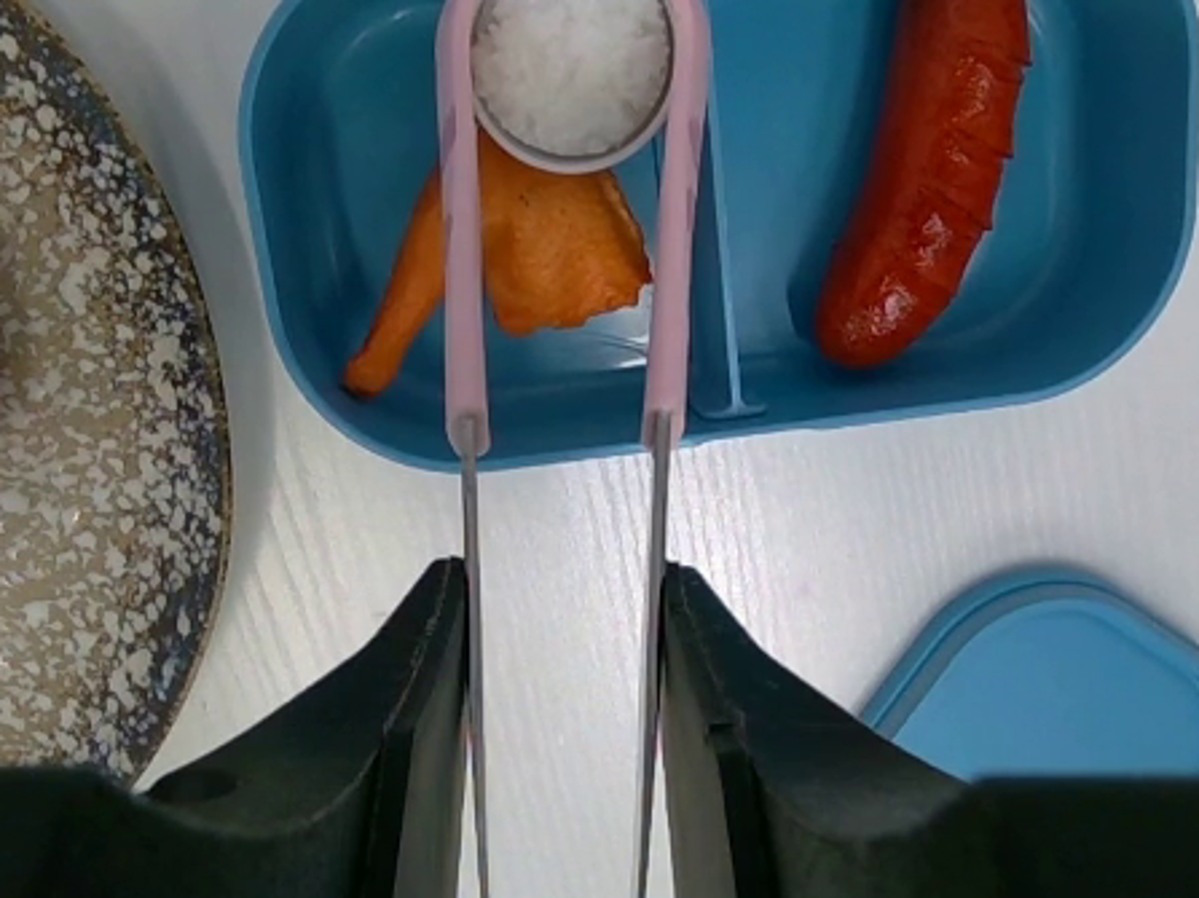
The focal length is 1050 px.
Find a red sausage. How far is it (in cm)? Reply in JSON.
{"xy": [929, 151], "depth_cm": 21.9}
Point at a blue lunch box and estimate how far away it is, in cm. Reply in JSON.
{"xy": [304, 124], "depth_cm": 22.4}
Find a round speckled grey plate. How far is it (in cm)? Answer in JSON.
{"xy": [49, 473], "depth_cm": 23.8}
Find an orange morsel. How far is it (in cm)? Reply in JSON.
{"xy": [532, 264], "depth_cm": 21.9}
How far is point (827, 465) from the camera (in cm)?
26.3
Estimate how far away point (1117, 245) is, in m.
0.233
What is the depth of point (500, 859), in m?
0.282
